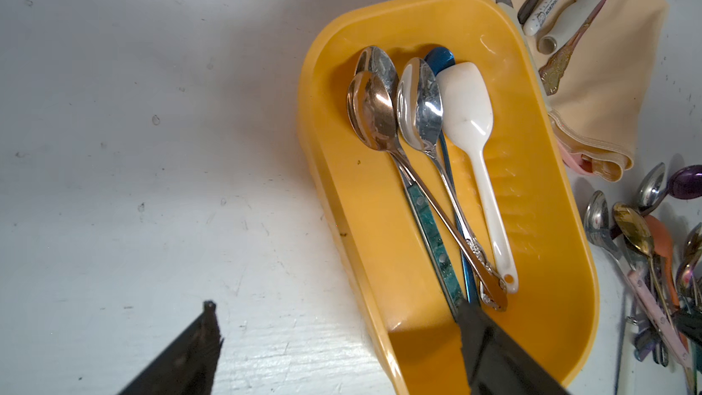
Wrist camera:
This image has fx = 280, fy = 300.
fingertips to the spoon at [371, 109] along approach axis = 5in.
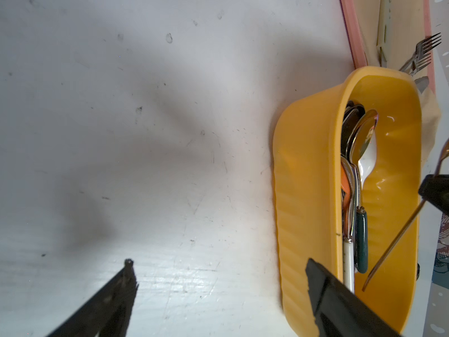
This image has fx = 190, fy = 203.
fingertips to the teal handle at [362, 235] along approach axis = 4in.
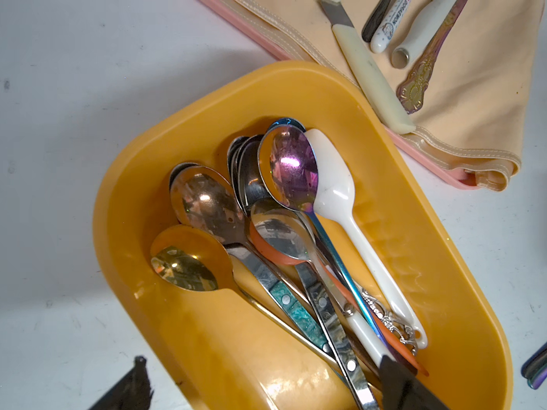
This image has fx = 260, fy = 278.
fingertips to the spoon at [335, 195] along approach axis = 4in.
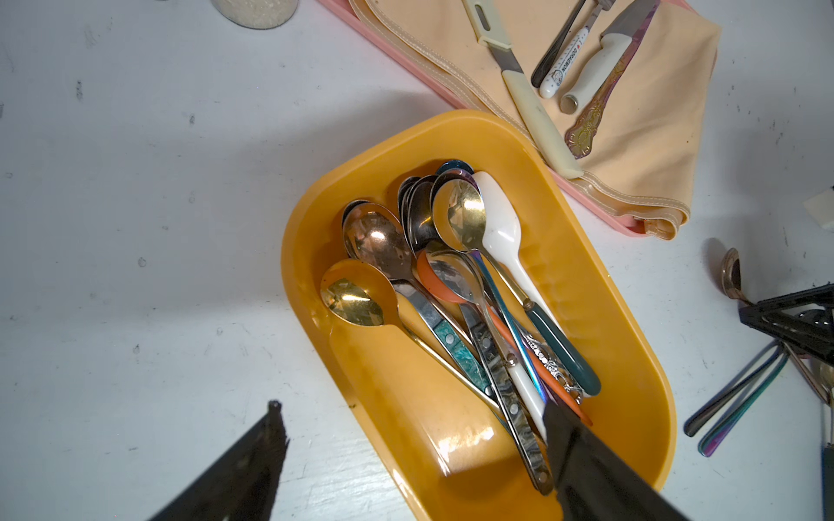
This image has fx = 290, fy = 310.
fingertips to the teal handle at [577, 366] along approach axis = 4in.
